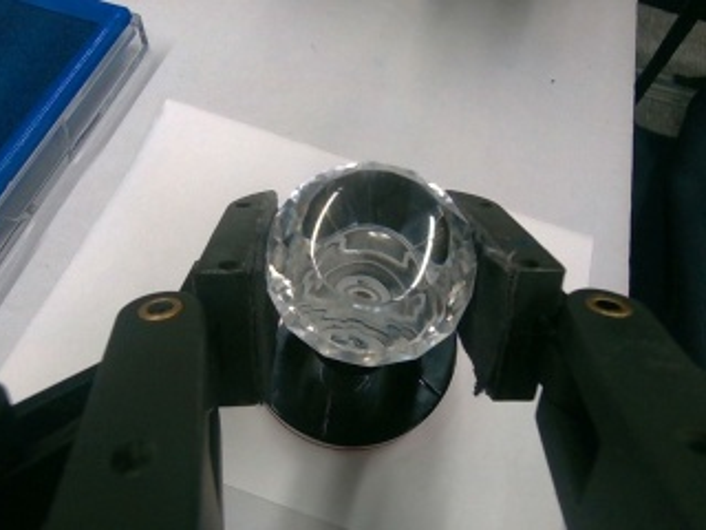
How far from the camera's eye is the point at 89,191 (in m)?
0.147

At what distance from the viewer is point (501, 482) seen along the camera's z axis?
0.409ft

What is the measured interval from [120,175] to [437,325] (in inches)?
4.61

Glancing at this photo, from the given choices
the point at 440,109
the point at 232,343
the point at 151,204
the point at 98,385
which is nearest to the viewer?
the point at 98,385

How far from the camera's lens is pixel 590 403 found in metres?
0.065

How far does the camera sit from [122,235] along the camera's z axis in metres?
0.142

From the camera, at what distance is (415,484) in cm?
12.2

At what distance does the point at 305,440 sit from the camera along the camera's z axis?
12.1 centimetres

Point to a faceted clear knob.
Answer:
[371, 263]

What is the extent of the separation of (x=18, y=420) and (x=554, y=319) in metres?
0.082

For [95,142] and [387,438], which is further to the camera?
[95,142]

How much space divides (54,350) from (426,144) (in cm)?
13.2

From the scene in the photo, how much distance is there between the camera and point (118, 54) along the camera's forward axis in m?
0.160

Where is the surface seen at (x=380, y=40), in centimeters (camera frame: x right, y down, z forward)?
(1.1, -8.8, 18.9)

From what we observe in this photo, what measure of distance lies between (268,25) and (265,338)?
148mm

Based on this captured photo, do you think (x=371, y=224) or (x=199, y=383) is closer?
(x=199, y=383)

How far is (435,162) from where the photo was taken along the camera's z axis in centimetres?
16.6

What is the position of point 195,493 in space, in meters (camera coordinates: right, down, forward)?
(-0.016, 0.022, 0.046)
